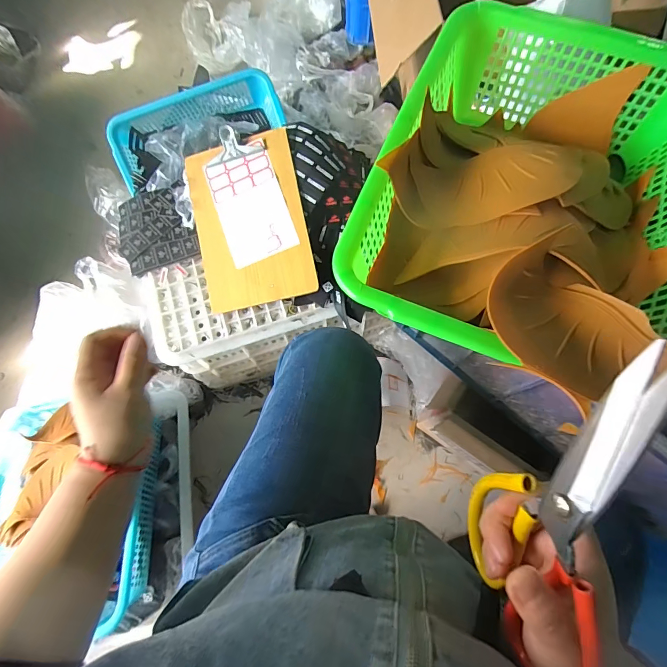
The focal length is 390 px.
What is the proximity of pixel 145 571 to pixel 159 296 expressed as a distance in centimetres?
47.8

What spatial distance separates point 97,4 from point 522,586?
2.102 metres

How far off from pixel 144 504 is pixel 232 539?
0.436 metres

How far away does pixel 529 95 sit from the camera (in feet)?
1.513

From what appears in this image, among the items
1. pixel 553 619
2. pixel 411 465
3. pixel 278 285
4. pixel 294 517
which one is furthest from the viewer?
pixel 411 465

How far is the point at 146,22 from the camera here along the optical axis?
4.244 ft

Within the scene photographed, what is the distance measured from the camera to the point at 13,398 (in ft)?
3.134

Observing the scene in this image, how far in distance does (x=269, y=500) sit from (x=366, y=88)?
1061 millimetres

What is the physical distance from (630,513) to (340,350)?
46.0cm

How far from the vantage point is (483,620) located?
28.0 centimetres

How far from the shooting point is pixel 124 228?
72.3cm

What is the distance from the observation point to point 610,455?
0.572ft

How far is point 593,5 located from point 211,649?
0.823 meters

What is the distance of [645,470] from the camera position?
41.8 cm

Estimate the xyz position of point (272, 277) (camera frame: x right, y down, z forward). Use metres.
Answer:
(-0.104, -0.095, 0.660)

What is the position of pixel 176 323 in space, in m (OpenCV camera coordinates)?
(-0.278, -0.018, 0.685)

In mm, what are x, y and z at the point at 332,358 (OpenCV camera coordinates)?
(-1, 30, 454)

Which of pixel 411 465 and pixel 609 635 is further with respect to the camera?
pixel 411 465

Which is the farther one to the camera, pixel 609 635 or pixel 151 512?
pixel 151 512

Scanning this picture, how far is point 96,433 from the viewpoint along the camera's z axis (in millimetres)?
304

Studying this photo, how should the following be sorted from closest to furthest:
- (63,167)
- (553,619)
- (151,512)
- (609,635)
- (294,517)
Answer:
(553,619) < (609,635) < (294,517) < (151,512) < (63,167)

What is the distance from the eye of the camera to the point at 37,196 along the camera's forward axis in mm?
1027

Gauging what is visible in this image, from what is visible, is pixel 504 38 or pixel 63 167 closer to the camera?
pixel 504 38
